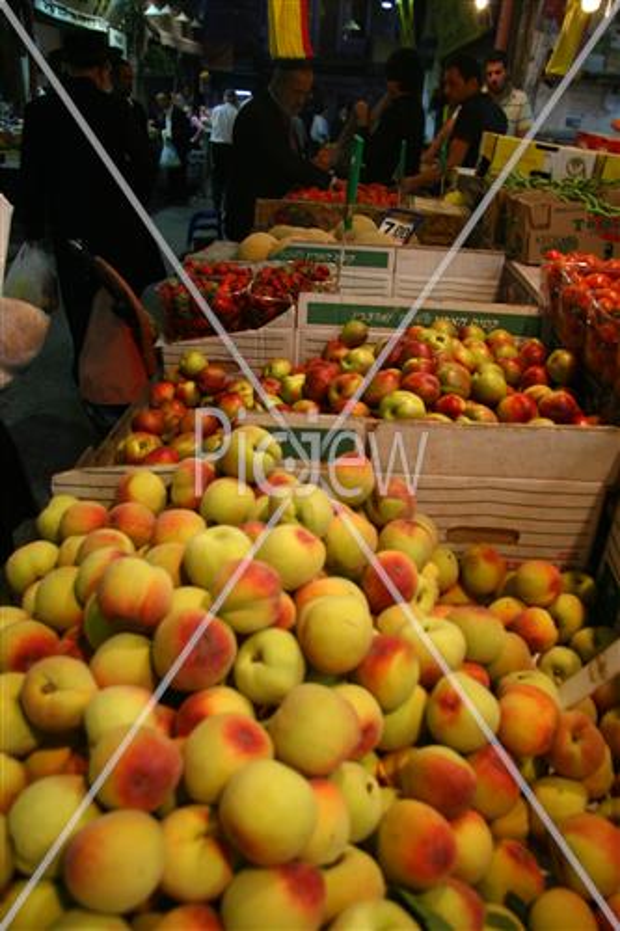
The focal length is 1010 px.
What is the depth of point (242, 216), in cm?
496.1
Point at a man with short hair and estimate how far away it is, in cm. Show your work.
Pixel: (270, 148)
Edge pixels: (239, 239), (298, 60)
Span in the image = sqrt((298 - 239)**2 + (239 - 60)**2) = 188 px
True span ~ 89.4 cm
Depth = focal length * true span / span in the image = 1010 * 89.4 / 188 = 480.3 cm
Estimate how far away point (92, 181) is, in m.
4.163
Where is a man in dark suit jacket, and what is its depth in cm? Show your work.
Pixel: (86, 183)
Edge pixels: (75, 34), (75, 369)
Span in the image = 369 - 34 = 335 px
True span ~ 139.0 cm
Depth = focal length * true span / span in the image = 1010 * 139.0 / 335 = 419.1 cm
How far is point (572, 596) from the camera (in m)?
2.467
